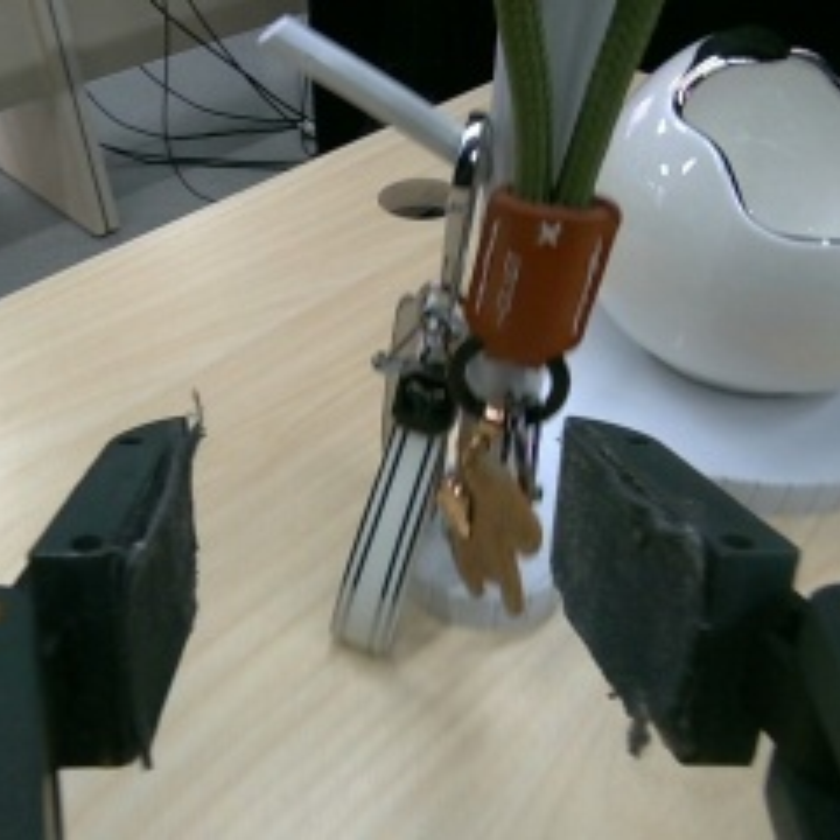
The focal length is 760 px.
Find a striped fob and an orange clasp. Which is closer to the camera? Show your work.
Striped fob: at (379, 533), depth ≈ 20.4 cm
Orange clasp: at (526, 264), depth ≈ 14.4 cm
Comparison: 14.4 < 20.4
Closer: orange clasp
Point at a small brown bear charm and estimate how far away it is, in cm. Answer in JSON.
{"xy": [484, 526], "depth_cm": 18.7}
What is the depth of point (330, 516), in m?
0.264
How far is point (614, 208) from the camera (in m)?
0.140
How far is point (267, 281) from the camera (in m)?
0.372
